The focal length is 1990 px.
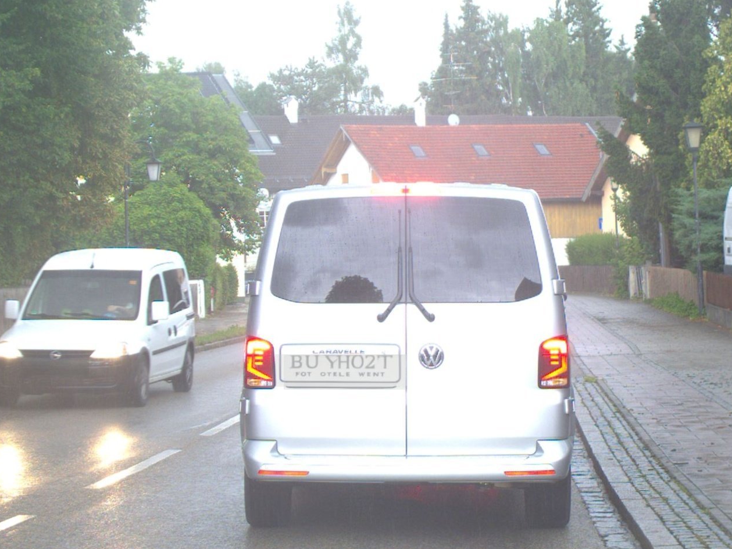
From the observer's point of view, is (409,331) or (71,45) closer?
(409,331)

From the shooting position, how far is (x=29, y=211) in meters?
35.0

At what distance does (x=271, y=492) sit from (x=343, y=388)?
663mm

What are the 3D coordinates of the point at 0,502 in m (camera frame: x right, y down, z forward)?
(-2.36, 1.46, 12.79)

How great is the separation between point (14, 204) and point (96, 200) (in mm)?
6128

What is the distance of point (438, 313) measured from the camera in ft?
34.4

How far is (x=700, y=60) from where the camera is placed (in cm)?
4968

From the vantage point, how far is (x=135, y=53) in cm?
3796

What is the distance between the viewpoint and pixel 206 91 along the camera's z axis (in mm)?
71434

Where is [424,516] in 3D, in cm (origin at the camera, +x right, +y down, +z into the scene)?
(31, 126, 1046)

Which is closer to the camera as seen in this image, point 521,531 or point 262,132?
point 521,531

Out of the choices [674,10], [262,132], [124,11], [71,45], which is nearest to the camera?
[71,45]

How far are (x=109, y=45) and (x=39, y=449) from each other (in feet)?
65.1

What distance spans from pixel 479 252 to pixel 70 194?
98.7 feet

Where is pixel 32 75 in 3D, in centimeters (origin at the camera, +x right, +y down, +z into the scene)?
(-544, -323, 3247)

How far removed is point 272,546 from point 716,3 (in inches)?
1574

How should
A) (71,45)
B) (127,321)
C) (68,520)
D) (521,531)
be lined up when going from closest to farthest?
(521,531) < (68,520) < (127,321) < (71,45)

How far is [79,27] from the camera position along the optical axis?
33.4 m

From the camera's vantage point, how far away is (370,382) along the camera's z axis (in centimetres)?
1051

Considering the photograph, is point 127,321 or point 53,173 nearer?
point 127,321

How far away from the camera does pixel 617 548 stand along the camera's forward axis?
1052 centimetres

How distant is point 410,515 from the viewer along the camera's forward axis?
34.3ft

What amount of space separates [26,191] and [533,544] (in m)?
24.3
